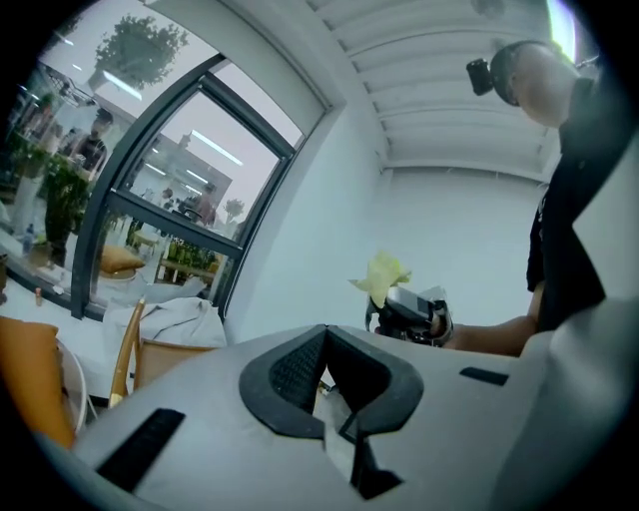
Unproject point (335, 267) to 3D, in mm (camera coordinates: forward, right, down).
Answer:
(1270, 118, 123)

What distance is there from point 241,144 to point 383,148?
5.238 feet

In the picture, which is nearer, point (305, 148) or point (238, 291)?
point (238, 291)

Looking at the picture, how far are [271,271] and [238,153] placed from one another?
31.53 inches

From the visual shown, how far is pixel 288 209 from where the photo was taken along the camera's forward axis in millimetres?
842

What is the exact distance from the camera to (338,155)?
1.08 meters

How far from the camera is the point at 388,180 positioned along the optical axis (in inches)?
67.23

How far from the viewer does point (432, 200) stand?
53.97 inches

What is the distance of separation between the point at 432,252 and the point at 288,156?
1.52 meters

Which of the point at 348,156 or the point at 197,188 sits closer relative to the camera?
the point at 197,188

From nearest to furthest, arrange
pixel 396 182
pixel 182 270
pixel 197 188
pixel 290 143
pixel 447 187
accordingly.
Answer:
pixel 197 188, pixel 182 270, pixel 290 143, pixel 447 187, pixel 396 182

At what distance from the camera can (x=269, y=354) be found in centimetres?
6.4

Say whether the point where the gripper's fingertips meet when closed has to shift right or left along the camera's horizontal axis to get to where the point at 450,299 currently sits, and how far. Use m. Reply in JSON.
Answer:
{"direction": "right", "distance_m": 1.105}

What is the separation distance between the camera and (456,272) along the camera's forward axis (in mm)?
1074

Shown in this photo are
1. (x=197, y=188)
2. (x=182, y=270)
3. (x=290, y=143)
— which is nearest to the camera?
(x=197, y=188)

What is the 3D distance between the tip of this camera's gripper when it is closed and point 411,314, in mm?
112

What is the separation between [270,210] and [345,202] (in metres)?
0.65

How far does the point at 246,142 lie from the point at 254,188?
32.5 centimetres

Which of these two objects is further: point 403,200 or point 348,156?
point 403,200

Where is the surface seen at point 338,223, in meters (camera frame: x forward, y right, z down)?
(1.228, 0.140, -0.254)

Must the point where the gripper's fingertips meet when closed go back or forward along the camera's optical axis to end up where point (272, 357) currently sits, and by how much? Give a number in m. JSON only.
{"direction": "back", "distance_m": 0.049}

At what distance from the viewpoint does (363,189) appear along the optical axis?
147.7cm

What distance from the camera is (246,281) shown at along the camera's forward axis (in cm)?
83.9

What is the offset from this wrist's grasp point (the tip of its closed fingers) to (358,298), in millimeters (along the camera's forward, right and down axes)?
(1315, 354, 394)

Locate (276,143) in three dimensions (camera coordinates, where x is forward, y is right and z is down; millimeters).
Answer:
(918, -331, -797)

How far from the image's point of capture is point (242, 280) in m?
0.86

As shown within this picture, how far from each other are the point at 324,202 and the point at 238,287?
0.83 metres
